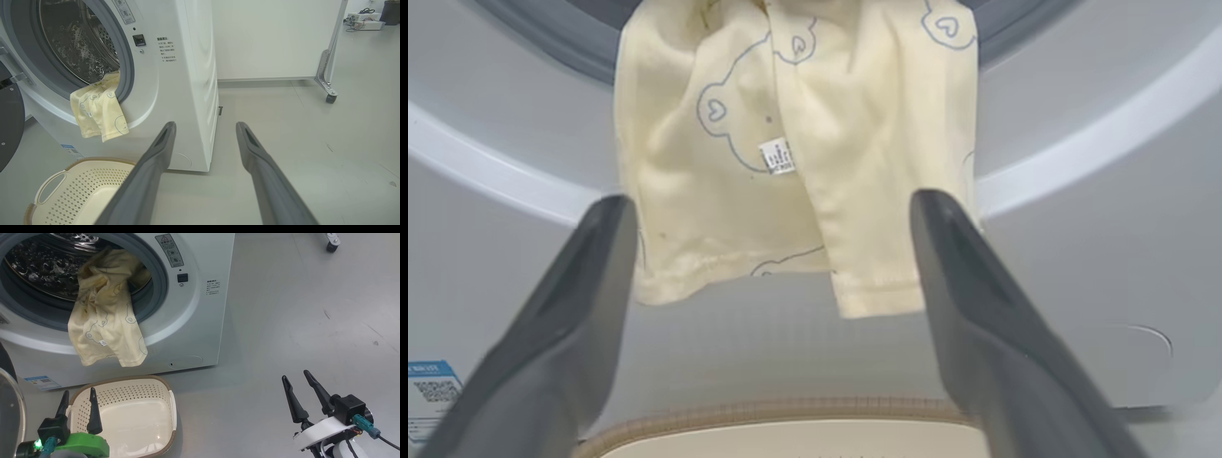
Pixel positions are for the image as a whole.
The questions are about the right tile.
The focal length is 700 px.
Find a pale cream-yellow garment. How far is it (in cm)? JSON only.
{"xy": [797, 90], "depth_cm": 28.5}
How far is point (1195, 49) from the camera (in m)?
0.30
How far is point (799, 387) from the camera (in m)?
0.37
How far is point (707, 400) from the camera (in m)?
0.39
